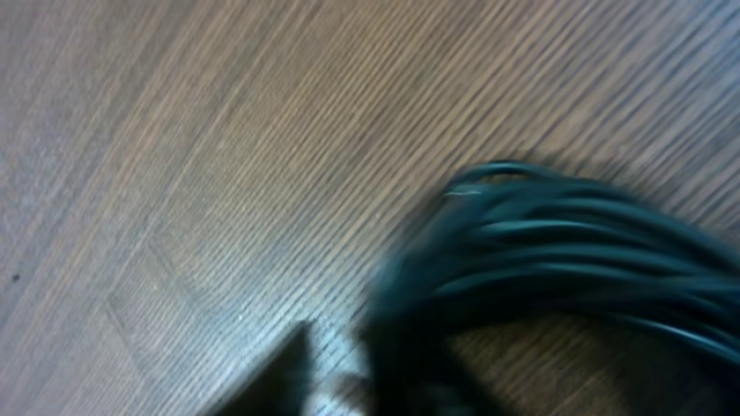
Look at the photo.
From where the picture was taken, the spot at pixel [257, 274] is about 13cm away.
The depth of the spot at pixel [716, 247] is 8cm.
The estimated distance from the spot at pixel [436, 175] to the spot at pixel [682, 231] is 6cm.
The distance from the camera to the spot at pixel [682, 231] comes out to 8cm.
Looking through the camera, the spot at pixel [404, 253] is about 11cm away.
Measured from the camera, the spot at pixel [436, 175] is 11cm away.
The real-world distance between the spot at pixel [257, 274] and the spot at pixel [404, 253] is approximately 5cm.
